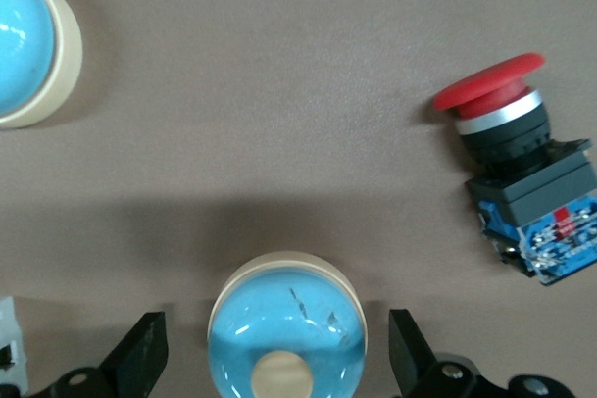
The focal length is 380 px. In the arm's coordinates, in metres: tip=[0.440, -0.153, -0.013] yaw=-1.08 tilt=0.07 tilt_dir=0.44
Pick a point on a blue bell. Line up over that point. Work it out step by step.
Blue bell: pixel (287, 340)
Going straight down, the gripper lands at: (277, 318)
Offset right in the image ~ 0.006 m
Offset up in the image ~ 0.008 m, after correcting for the viewing angle (in raw pixels, the point is below the landing spot)
Image right, in the arm's axes = (cos(yaw), sin(yaw)) = (cos(-1.08), sin(-1.08)) = (0.471, -0.882)
Image up, in the arm's axes = (-sin(yaw), cos(yaw)) = (0.882, 0.471)
Move = offset right * image right + offset up * image up = 0.006 * (0.471, -0.882) + 0.008 * (0.882, 0.471) = (0.010, -0.002) m
Target = tip + move = (0.440, -0.153) + (0.010, -0.002) = (0.450, -0.155) m
Length of the move = sqrt(0.010**2 + (-0.002)**2) = 0.010 m
Lined up before moving (within 0.02 m)? 0.010 < 0.02, so yes
